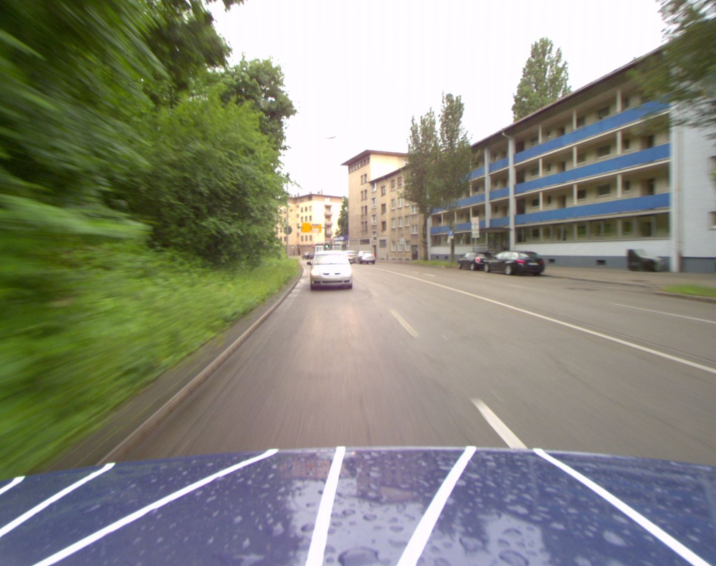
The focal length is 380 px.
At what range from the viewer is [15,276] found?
2335 millimetres

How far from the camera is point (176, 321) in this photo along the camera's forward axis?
5910 mm

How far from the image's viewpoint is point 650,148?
77.4 feet

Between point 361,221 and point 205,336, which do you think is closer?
point 205,336

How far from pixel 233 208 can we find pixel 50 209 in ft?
31.1

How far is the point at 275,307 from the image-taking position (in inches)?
420

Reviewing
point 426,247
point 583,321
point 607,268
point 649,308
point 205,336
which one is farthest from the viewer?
point 426,247

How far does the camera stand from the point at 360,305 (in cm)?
1175

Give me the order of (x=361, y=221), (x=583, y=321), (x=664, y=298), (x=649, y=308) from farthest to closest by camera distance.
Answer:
(x=361, y=221)
(x=664, y=298)
(x=649, y=308)
(x=583, y=321)

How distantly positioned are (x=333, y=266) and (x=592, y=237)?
21445mm

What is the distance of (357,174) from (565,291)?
59.0 meters

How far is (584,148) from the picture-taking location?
27.3 m

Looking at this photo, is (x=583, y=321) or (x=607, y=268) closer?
(x=583, y=321)

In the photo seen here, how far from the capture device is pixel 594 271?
78.9 feet

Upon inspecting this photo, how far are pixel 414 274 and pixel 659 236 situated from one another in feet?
46.6

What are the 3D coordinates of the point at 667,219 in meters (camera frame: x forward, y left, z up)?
(22.54, -17.57, 3.67)

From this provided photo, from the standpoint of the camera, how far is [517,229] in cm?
3372

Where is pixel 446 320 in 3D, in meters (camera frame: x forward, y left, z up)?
(9.02, -2.00, -0.85)

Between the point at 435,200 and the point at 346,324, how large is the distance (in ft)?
86.3

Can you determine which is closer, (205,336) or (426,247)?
(205,336)

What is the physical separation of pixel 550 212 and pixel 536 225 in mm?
1918

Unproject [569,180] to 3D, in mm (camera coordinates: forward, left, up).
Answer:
(27611, -14988, 7348)

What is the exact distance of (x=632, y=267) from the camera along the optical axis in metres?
22.3
